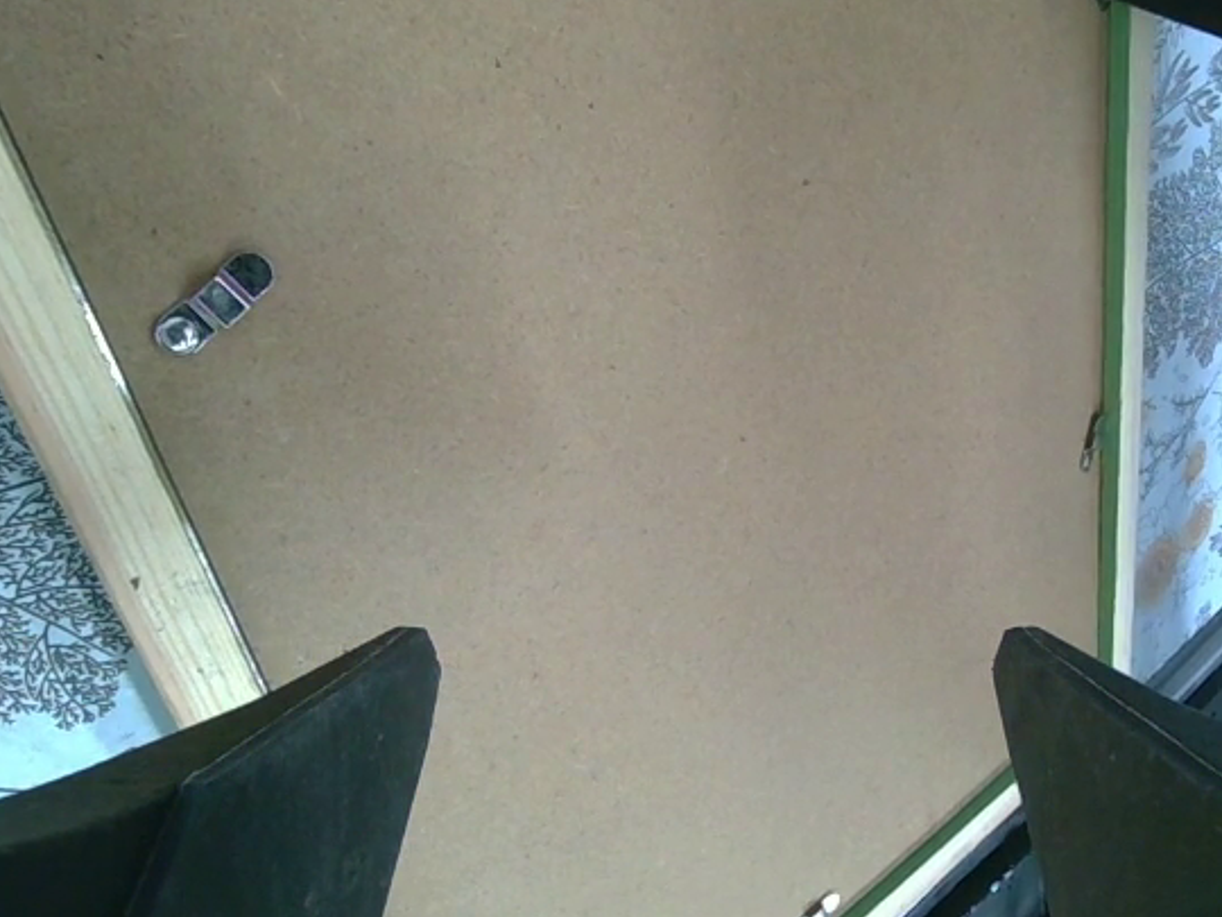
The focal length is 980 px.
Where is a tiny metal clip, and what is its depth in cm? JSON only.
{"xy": [238, 284], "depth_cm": 17.7}
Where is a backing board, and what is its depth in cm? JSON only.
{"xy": [632, 420], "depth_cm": 24.0}
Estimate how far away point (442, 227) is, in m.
0.20
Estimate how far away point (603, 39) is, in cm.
20.9
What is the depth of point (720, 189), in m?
0.24
